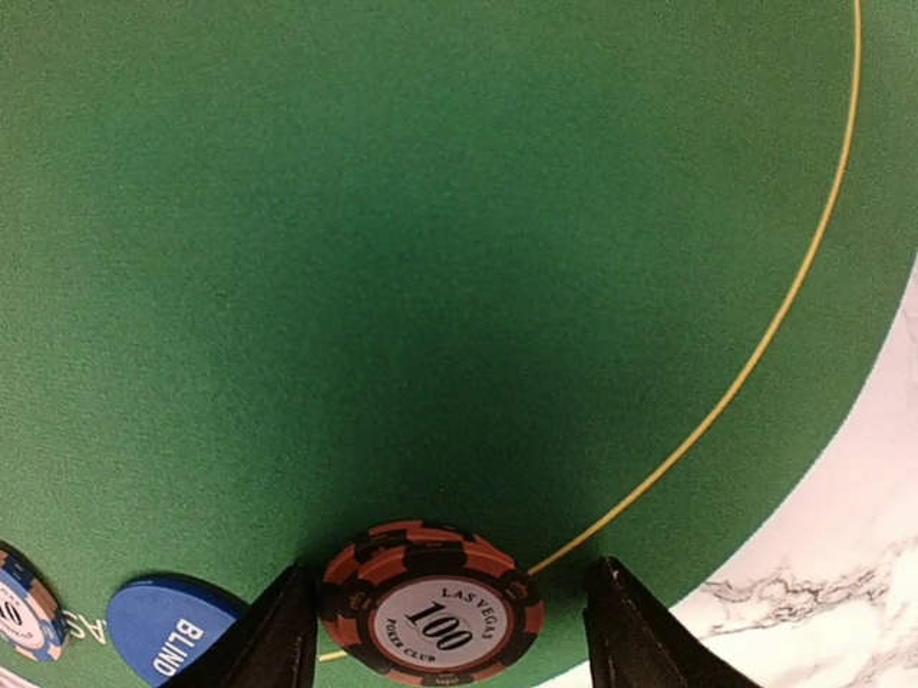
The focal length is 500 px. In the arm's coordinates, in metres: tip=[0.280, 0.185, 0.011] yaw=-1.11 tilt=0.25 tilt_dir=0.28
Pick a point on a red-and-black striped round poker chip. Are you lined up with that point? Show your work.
Red-and-black striped round poker chip: at (432, 602)
Where the gripper would land: (453, 591)
Gap right in the image ≈ -0.004 m
Gap up in the image ≈ 0.007 m (measured parallel to the ground, though from here the point appears below the landing spot)
Image right, in the arm's axes = (cos(yaw), sin(yaw)) = (cos(-1.11), sin(-1.11)) = (0.445, -0.896)
Image up, in the arm's axes = (-sin(yaw), cos(yaw)) = (0.896, 0.445)
Move = gap right × image right + gap up × image up = -0.004 × (0.445, -0.896) + 0.007 × (0.896, 0.445) = (0.004, 0.007) m
Target = tip + move = (0.280, 0.185) + (0.004, 0.007) = (0.284, 0.192) m
Distance to move = √(0.004² + 0.007²) = 0.008 m
Lined up (within 0.02 m)? 0.008 < 0.02, so yes
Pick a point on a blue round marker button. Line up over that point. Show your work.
Blue round marker button: at (171, 638)
Where the gripper would land: (453, 591)
Gap right in the image ≈ -0.067 m
Gap up in the image ≈ -0.017 m
Image right, in the arm's axes = (cos(yaw), sin(yaw)) = (cos(-1.11), sin(-1.11)) = (0.445, -0.896)
Image up, in the arm's axes = (-sin(yaw), cos(yaw)) = (0.896, 0.445)
Move = gap right × image right + gap up × image up = -0.067 × (0.445, -0.896) + (-0.017) × (0.896, 0.445) = (-0.045, 0.052) m
Target = tip + move = (0.280, 0.185) + (-0.045, 0.052) = (0.235, 0.237) m
Distance to move = √((-0.045)² + 0.052²) = 0.069 m
Lined up before the move (within 0.02 m)? 0.069 ≥ 0.02, so no
